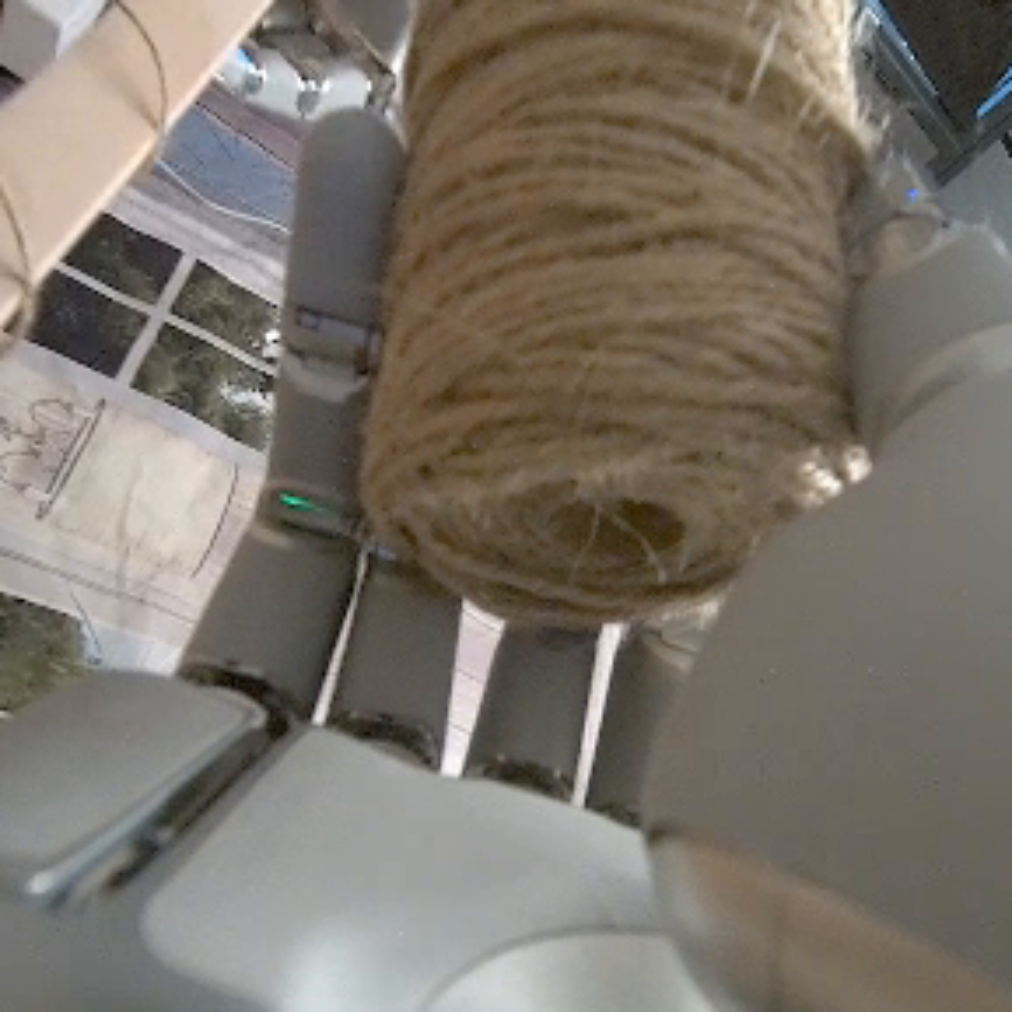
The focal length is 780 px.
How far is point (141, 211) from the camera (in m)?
0.72
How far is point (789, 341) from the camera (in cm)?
8.9
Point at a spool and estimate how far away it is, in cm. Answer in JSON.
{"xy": [625, 253], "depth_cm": 8.7}
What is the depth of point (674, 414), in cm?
8.6
